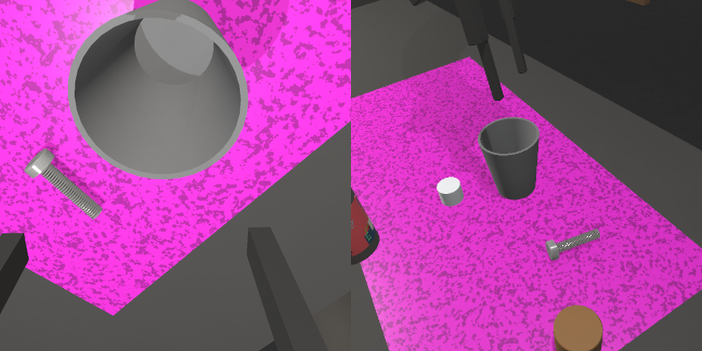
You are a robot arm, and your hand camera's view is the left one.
How far left or right should I steer the arm to line up with the bolt at (61, 182)?
Answer:
6.8 centimeters to the left
How far left or right of the fingertips is the cup at (159, 91)?
Answer:
0.5 centimeters to the right
What's the remaining forward stroke to the bolt at (61, 182)?
Answer:
16.6 centimeters
What distance along the pointing axis separates the jaws from the cup at (159, 91)?
Answer:
14.4 centimeters
Work out whether, in its camera frame, the gripper shifts up or down to point straight at the cup at (159, 91).
Answer:
up
